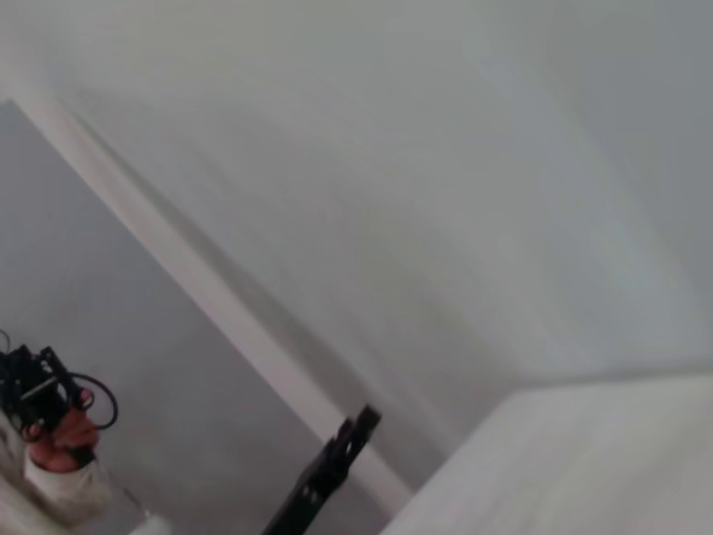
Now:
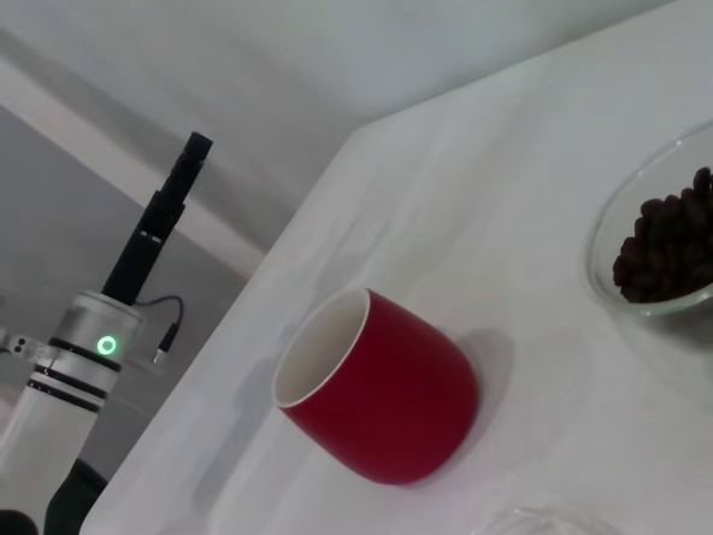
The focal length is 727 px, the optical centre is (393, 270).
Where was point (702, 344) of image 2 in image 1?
out of view
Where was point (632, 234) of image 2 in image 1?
out of view
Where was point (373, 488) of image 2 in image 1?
out of view
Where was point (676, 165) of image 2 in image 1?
out of view
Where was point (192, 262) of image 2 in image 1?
hidden
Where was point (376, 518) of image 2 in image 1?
out of view
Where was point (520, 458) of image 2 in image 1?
out of view
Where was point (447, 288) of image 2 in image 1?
out of view
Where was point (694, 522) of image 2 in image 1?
out of view
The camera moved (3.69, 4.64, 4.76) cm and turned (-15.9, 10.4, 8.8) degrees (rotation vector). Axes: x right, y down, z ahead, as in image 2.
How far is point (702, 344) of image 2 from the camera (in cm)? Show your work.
Match in image 1: out of view, so can't triangulate
Depth ≈ 24.1 cm
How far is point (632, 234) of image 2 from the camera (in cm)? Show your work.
Match in image 1: out of view, so can't triangulate
Depth ≈ 26.9 cm
